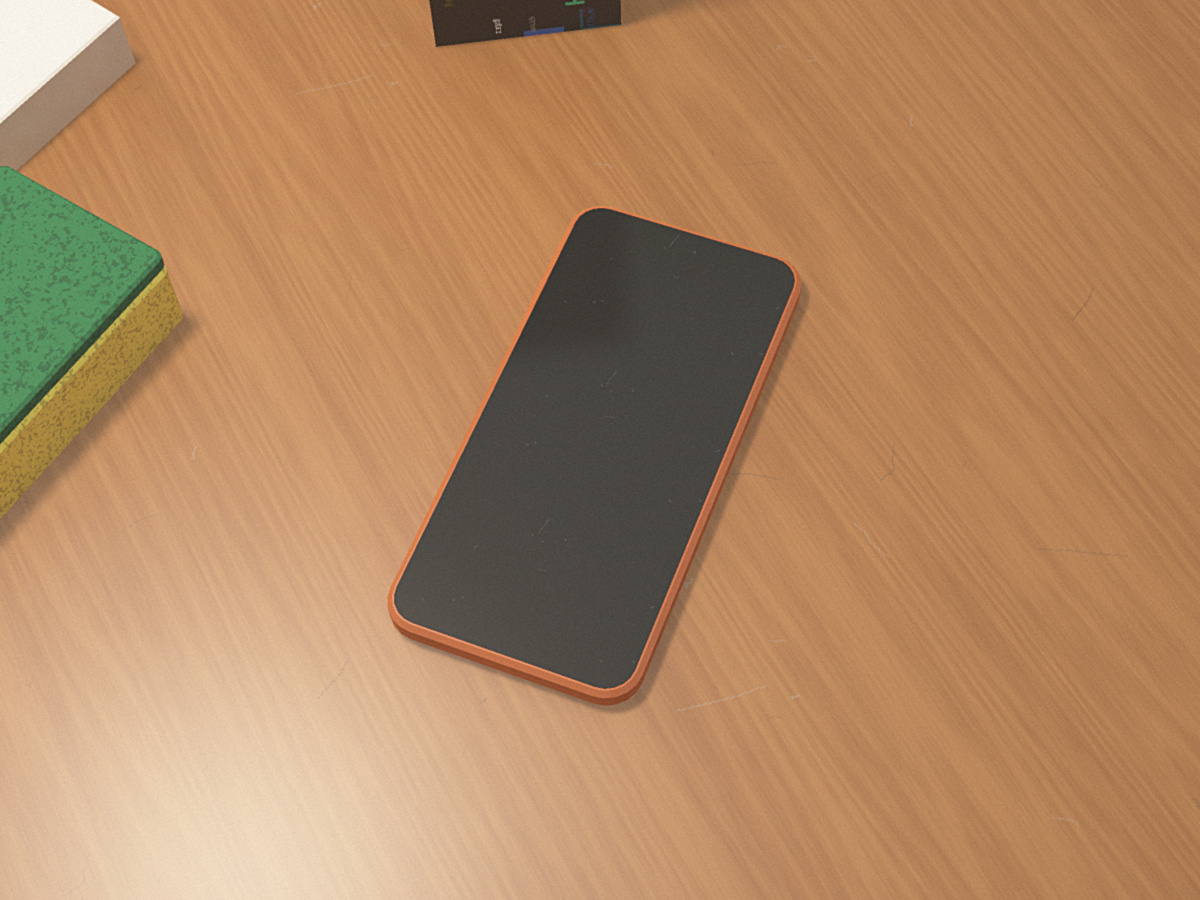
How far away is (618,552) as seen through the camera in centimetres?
54.0

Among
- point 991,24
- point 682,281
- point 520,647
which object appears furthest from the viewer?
point 991,24

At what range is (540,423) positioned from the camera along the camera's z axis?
22.13 inches

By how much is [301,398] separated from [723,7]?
19.8 centimetres

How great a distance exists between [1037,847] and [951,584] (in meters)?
0.077

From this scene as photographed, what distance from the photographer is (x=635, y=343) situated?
1.887 feet

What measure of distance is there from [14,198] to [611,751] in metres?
0.239

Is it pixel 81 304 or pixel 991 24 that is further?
pixel 991 24

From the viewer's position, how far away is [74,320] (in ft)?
1.819

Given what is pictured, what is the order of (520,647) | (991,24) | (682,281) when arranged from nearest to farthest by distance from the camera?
(520,647) → (682,281) → (991,24)

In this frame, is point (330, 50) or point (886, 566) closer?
point (886, 566)

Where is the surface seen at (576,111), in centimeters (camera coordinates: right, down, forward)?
(-0.8, -10.8, 63.1)

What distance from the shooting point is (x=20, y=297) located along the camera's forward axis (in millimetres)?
559

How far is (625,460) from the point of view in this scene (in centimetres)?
55.5

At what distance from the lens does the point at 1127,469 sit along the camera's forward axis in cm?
55.9

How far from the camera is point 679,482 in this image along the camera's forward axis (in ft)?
1.808

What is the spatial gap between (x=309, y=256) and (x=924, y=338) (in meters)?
0.188

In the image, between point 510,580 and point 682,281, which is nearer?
point 510,580

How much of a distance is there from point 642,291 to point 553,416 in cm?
5.0

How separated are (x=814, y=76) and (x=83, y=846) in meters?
0.327

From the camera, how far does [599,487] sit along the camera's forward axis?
0.551m

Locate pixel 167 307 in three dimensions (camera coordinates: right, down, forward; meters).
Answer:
(-0.128, -0.042, 0.581)

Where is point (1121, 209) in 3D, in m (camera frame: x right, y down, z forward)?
(0.160, -0.074, 0.606)
